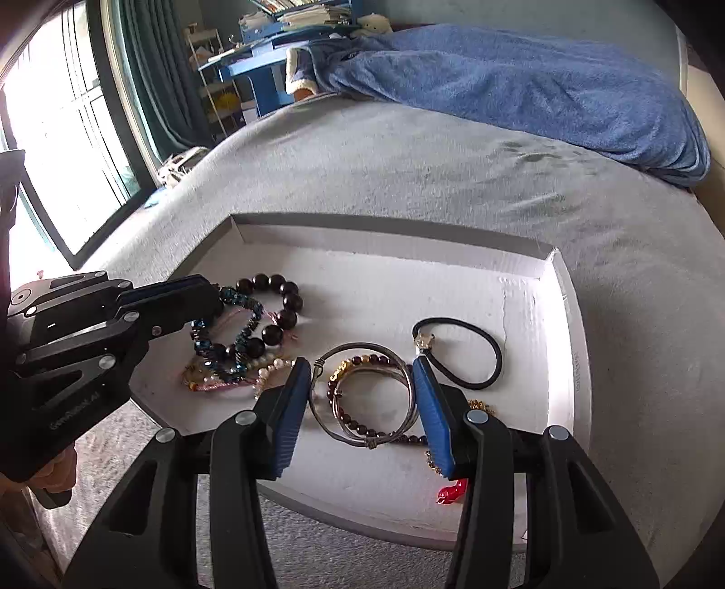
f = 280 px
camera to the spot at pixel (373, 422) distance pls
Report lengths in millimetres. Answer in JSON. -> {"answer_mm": 143}
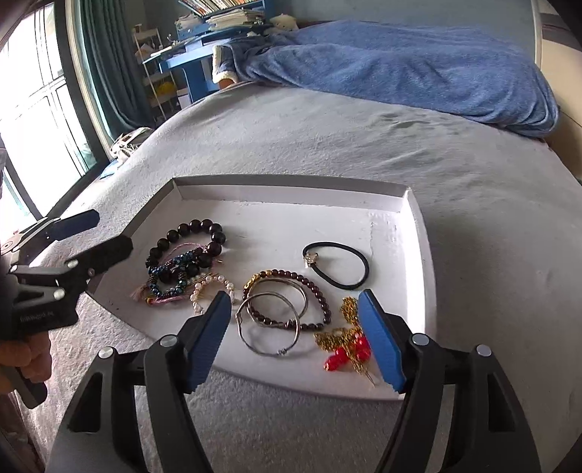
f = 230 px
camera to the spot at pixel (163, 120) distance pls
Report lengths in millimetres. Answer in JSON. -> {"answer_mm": 1677}
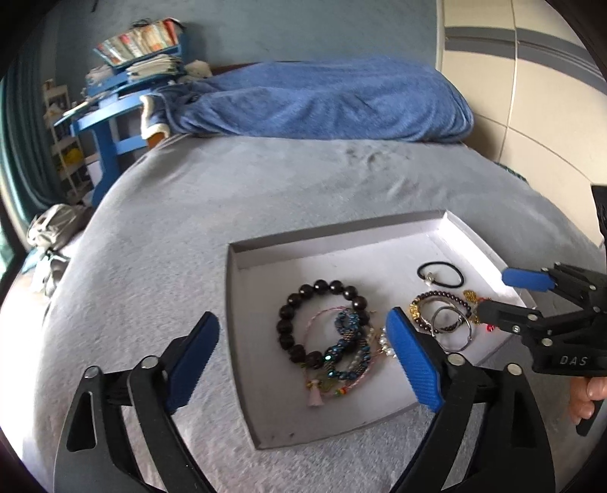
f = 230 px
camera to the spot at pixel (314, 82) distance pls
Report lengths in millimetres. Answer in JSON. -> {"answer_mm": 812}
